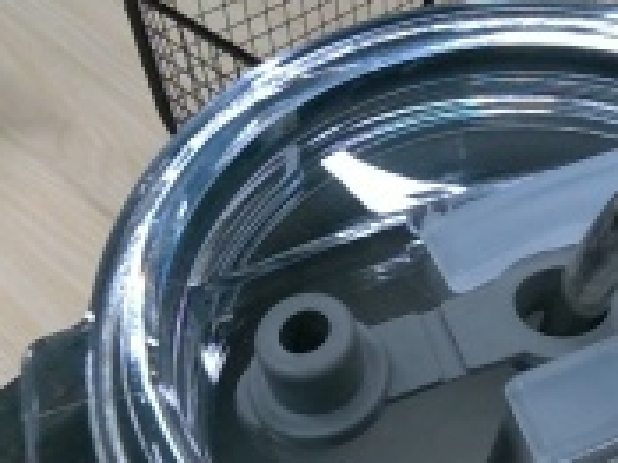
Question: Estimate how far from the lens pixel <75, 447> is. Round it. Don't use digits.
Answer: Seven centimetres.

Question: Does pixel <15, 54> appear closer to the camera than pixel <33, 242> in this picture?
Answer: No.

Question: Which is at a greater distance from the camera, pixel <61, 160> or pixel <93, 51>?
Answer: Pixel <93, 51>.

Question: Estimate how far from the lens pixel <471, 118> is. Round it. Don't use digits.
Answer: Ten centimetres.

Question: What's the camera depth reading for pixel <280, 167>? Round it. Don't use digits.
Answer: Ten centimetres.

